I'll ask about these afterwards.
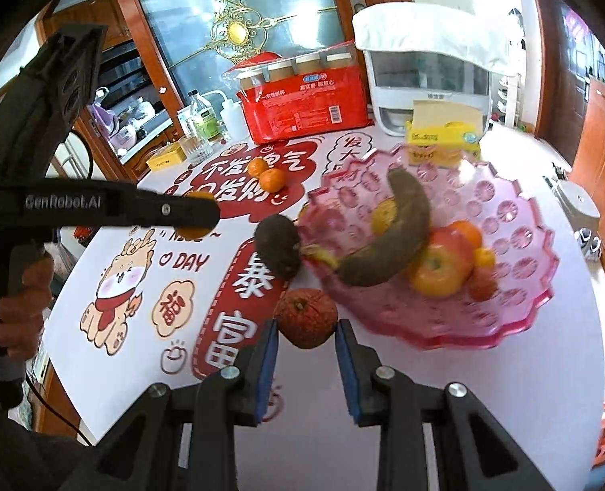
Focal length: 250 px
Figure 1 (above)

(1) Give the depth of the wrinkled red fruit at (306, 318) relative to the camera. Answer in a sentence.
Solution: The depth of the wrinkled red fruit at (306, 318) is 10.9 cm.
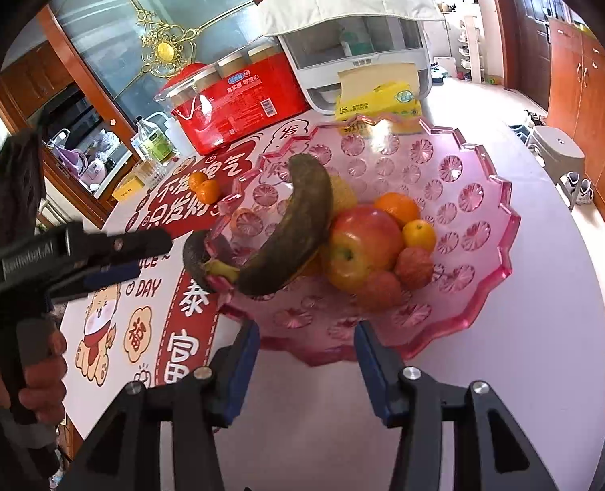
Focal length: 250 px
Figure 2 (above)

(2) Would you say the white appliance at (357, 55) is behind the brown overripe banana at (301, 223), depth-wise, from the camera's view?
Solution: yes
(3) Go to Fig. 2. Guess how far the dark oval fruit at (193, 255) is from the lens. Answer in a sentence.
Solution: The dark oval fruit at (193, 255) lies at roughly 25.9 cm from the camera.
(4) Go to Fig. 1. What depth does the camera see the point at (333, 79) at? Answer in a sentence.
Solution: The estimated depth of the point at (333, 79) from the camera is 44.2 cm.
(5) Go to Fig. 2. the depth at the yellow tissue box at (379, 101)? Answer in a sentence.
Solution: The depth of the yellow tissue box at (379, 101) is 30.9 cm.
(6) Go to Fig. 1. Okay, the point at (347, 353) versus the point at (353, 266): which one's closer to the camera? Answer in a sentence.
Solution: In the depth comparison of the point at (347, 353) and the point at (353, 266), the closer one is the point at (347, 353).
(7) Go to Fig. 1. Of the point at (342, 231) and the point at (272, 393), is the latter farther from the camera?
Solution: no
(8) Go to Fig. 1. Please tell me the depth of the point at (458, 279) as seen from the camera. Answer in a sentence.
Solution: Looking through the camera, the point at (458, 279) is about 18.2 cm away.
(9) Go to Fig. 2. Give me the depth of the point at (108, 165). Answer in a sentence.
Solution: The point at (108, 165) has a depth from the camera of 128.7 cm.
